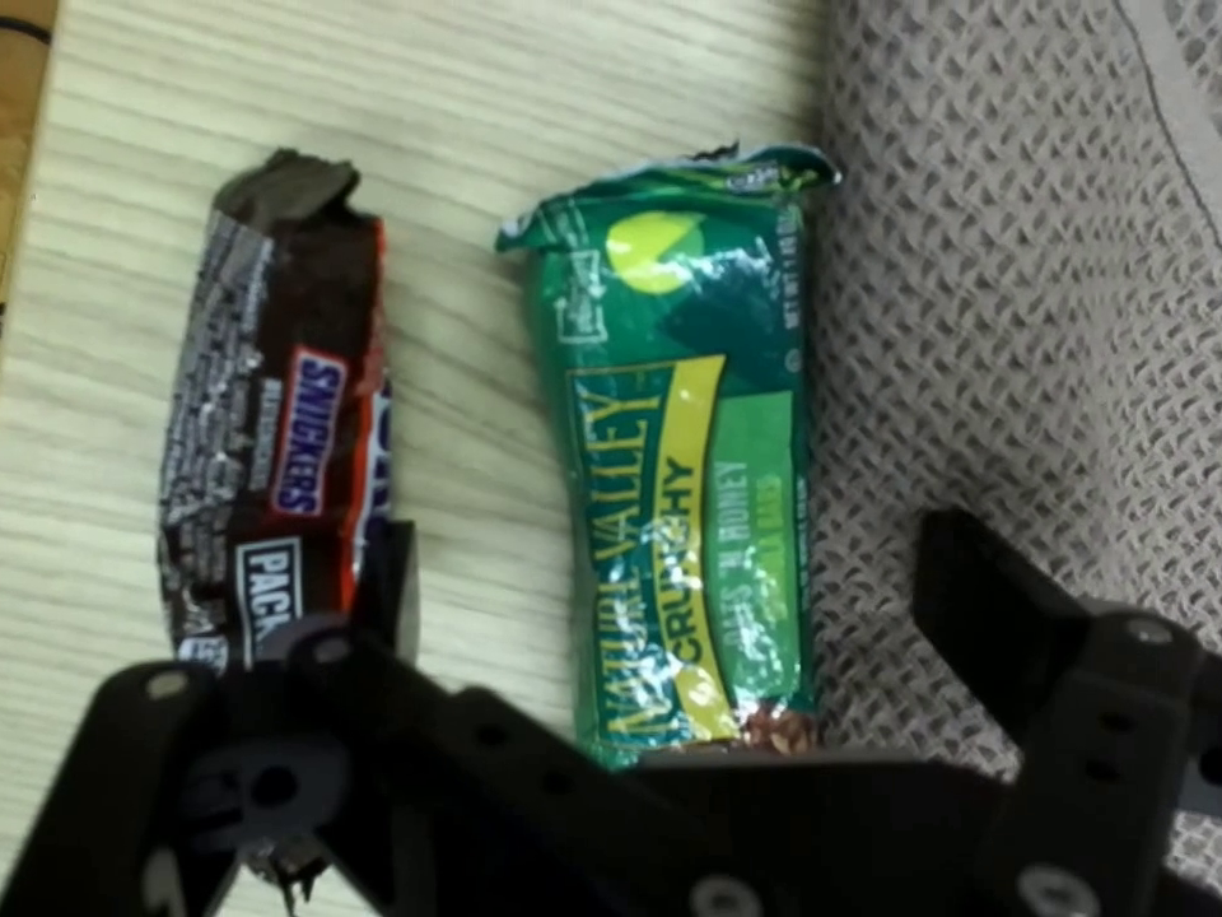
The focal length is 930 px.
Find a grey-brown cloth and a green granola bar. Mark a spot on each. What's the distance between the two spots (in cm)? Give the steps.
Grey-brown cloth: pixel (996, 383), depth ~ 15.2 cm
Green granola bar: pixel (677, 483), depth ~ 15.0 cm
Gap in the image plane ~ 5.5 cm
Depth gap = 15.2 - 15.0 = 0.2 cm
Total distance = sqrt(gap in the image plane**2 + depth gap**2) = sqrt(5.5**2 + 0.2**2) = 5.5 cm
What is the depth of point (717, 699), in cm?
16.1
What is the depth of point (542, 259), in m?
0.14
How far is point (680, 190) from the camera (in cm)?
13.8
